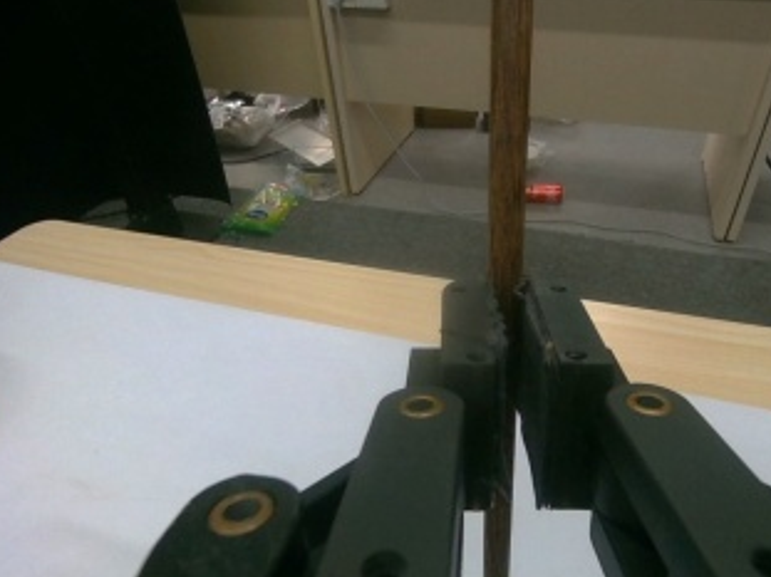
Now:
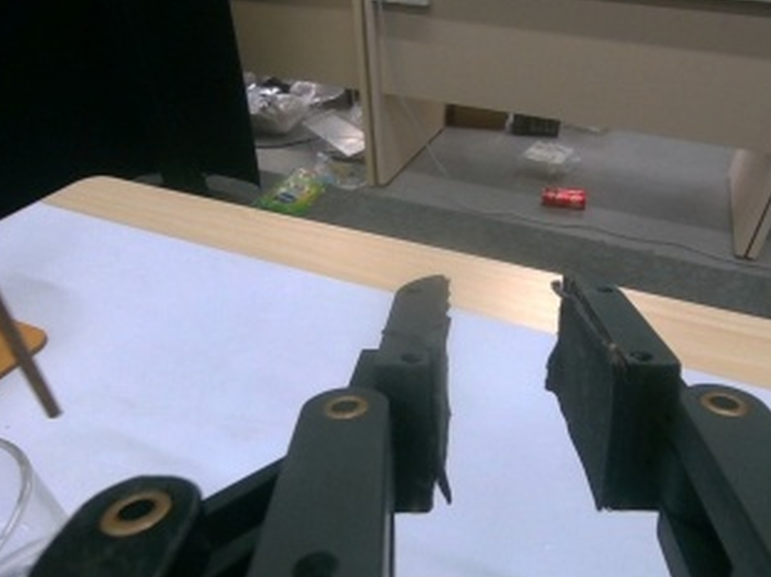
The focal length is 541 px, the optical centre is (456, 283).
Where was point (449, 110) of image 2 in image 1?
[418, 112]
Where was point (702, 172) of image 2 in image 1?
[676, 156]
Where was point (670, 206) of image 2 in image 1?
[647, 194]
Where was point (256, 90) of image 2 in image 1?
[219, 104]
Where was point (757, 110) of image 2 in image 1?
[726, 92]
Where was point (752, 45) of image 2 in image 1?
[716, 28]
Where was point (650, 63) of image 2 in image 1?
[616, 52]
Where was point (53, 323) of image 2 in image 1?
out of view
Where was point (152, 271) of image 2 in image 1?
[104, 327]
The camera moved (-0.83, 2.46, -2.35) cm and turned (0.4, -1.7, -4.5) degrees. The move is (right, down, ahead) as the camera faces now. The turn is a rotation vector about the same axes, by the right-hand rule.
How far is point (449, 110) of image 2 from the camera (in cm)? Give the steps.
In image 1: (418, 112)
Lens distortion: small
Without the rotation = (418, 112) rotated by (-0.4, 1.7, 4.5) degrees = (447, 115)
Parallax in y = 115 − 110 = 5 px, too small to triangulate
Depth by eye ≈ 227.2 cm
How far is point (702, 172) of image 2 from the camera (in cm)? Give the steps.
In image 1: (676, 156)
Lens distortion: small
Without the rotation = (676, 156) rotated by (-0.4, 1.7, 4.5) degrees = (704, 177)
Parallax in y = 177 − 172 = 5 px, too small to triangulate
Depth by eye ≈ 204.6 cm
